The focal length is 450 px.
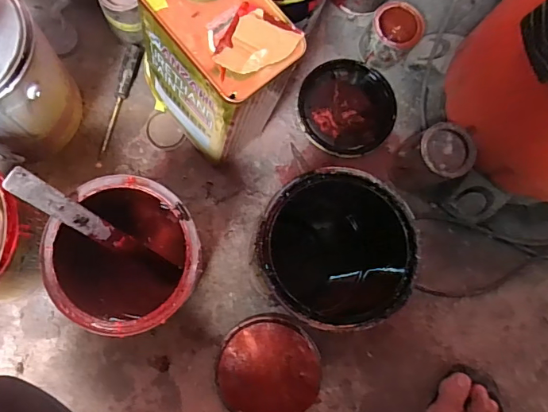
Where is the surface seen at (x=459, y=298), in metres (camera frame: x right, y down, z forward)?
(0.263, 0.134, 0.698)

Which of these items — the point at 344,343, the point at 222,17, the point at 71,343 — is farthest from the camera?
the point at 344,343

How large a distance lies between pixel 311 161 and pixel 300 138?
0.127 feet

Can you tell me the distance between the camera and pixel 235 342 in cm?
61.9

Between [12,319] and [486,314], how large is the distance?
68.3 centimetres

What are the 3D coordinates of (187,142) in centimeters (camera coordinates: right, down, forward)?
(-13.2, -9.6, 66.0)

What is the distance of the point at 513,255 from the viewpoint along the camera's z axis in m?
0.713

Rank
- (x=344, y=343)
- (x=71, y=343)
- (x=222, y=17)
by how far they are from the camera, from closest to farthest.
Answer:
(x=222, y=17) < (x=71, y=343) < (x=344, y=343)

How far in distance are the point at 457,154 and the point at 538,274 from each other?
23.8cm

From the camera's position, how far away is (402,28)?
2.289 feet

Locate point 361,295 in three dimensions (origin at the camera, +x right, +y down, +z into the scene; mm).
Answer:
(110, 116, 609)

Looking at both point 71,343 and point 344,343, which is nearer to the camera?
point 71,343

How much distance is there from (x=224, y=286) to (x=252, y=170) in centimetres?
17.8

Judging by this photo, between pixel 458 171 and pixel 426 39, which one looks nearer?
pixel 458 171

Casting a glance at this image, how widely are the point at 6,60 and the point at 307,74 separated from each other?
1.409ft

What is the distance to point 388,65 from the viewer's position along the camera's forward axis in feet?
2.351

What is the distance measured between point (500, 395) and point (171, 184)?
1.794 feet

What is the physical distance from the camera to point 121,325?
0.437 m

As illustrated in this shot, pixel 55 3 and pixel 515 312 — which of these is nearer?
pixel 55 3

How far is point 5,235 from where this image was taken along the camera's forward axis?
409 millimetres

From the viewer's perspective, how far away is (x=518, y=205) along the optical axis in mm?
730

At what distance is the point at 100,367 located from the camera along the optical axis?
602 millimetres

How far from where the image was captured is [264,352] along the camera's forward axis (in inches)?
24.29
